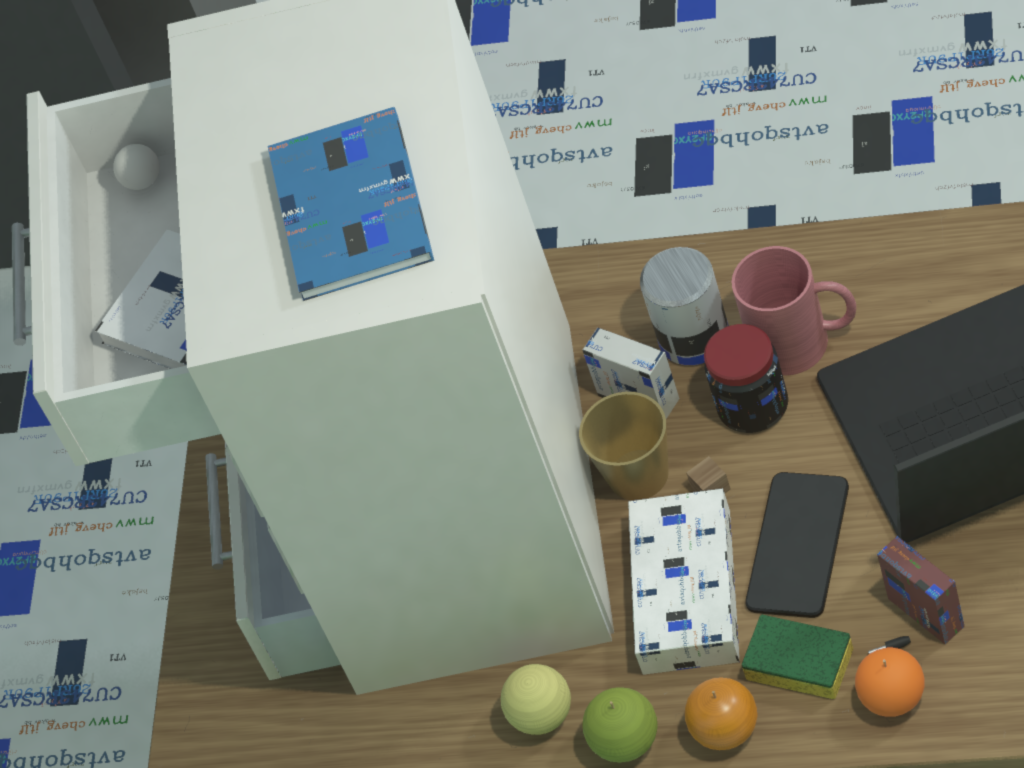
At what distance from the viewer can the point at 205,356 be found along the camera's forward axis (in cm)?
278.0

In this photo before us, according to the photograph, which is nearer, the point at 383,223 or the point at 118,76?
the point at 383,223

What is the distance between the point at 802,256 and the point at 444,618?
1.687 feet

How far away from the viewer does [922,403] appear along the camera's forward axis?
3.254m

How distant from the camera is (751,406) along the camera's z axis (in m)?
3.250

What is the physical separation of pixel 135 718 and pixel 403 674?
901mm

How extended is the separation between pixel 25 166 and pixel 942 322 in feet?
4.828

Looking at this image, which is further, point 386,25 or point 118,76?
point 118,76

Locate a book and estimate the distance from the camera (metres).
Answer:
(349, 204), 2.824 metres

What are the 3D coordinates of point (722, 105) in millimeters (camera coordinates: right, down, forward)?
(279, -369, 4370)

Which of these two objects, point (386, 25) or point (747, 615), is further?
point (747, 615)

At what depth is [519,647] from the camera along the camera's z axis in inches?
125.25

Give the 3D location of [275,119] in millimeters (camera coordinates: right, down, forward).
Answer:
(-209, -234, 2918)

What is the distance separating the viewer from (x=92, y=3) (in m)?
4.105

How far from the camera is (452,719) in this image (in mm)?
3179

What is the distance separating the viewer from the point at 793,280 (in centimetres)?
331.6

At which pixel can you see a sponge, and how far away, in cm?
[797,656], 310.1 cm

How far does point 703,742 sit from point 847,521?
28.6 centimetres

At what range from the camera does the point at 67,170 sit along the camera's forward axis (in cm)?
303.8
